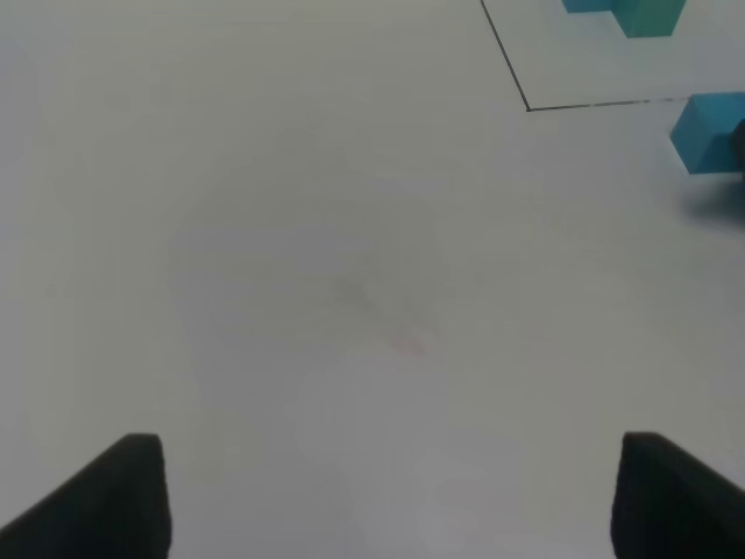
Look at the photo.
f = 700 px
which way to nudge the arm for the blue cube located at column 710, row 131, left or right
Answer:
right
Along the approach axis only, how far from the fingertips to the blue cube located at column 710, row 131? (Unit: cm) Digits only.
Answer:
38.3
